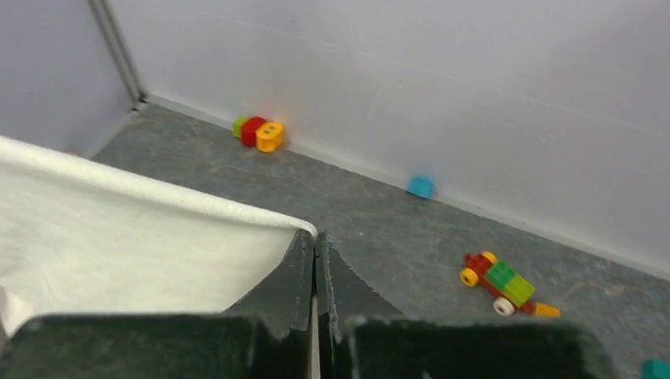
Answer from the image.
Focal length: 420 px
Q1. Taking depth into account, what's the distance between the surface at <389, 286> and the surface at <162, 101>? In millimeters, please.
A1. around 647 mm

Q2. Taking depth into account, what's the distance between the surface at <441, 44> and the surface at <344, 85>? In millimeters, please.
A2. around 181 mm

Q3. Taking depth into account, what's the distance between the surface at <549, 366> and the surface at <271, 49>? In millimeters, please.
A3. around 754 mm

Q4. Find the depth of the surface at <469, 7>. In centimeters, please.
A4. around 55.0 cm

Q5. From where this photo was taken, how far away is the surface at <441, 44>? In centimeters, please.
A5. around 60.0 cm

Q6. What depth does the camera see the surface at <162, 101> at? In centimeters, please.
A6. around 93.5 cm

